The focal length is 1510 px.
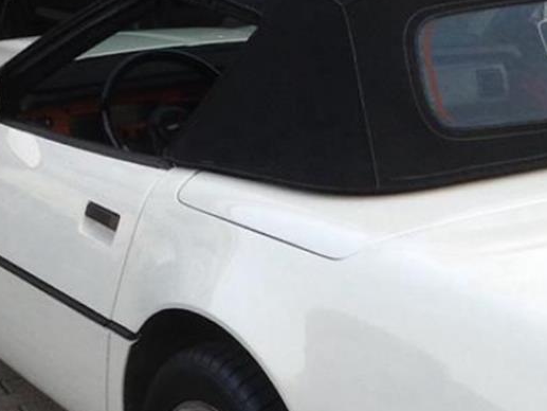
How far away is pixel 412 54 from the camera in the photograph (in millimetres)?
3211

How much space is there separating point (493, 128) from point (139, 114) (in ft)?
4.92

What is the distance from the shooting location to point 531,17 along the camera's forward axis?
340cm

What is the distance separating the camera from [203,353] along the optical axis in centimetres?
311

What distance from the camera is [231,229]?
3101 mm

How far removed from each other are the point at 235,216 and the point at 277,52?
43 cm

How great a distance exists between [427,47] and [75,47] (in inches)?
50.6

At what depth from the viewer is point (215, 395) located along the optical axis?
3022mm

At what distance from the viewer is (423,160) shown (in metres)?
3.04

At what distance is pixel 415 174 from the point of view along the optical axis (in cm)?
301

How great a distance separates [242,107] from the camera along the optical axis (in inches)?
131

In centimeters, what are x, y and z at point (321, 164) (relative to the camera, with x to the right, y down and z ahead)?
(10, -8, 308)

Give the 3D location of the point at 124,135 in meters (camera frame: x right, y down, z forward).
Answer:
(-0.42, -0.20, 4.28)

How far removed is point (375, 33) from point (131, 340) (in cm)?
87

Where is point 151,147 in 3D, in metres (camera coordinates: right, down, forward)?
(-0.33, -0.15, 4.13)

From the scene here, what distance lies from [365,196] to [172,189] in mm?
544

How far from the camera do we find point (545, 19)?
3.42 metres

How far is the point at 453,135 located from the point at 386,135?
0.48ft
